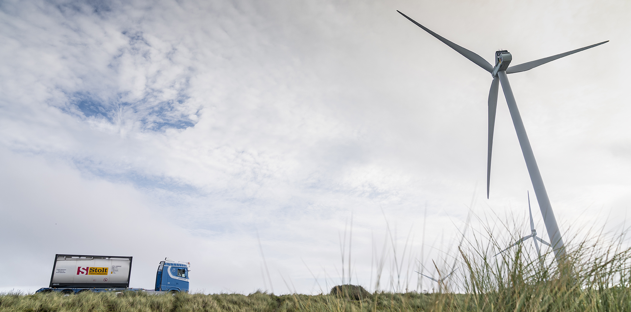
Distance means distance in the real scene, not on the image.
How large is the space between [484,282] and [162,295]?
26282 millimetres

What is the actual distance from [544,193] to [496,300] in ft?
27.5

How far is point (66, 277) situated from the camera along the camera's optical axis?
26531 mm

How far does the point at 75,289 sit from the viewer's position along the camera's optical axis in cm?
2655

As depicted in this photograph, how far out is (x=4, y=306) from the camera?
16.1m

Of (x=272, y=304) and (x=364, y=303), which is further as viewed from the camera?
(x=272, y=304)

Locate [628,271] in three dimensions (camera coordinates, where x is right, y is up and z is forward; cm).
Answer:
(526, -195, 525)

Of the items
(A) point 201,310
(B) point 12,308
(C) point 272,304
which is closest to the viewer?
(B) point 12,308

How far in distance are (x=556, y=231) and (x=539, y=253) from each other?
6.56ft

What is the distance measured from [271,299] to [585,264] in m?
26.4

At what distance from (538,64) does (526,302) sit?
51.2 feet

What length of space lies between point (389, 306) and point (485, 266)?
64.9 inches

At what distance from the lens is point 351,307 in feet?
18.2

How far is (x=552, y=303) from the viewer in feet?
13.5

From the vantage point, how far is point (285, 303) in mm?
13750

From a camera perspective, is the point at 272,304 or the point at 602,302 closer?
the point at 602,302

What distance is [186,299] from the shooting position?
22.8 metres

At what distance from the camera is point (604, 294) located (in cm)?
454

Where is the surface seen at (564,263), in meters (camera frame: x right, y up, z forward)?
(3.82, -1.65, 4.78)

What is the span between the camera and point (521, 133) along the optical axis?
1220cm

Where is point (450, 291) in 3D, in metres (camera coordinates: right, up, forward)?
(1.83, -1.83, 4.22)

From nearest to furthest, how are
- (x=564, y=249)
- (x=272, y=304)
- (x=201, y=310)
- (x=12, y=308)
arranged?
(x=564, y=249) → (x=12, y=308) → (x=201, y=310) → (x=272, y=304)
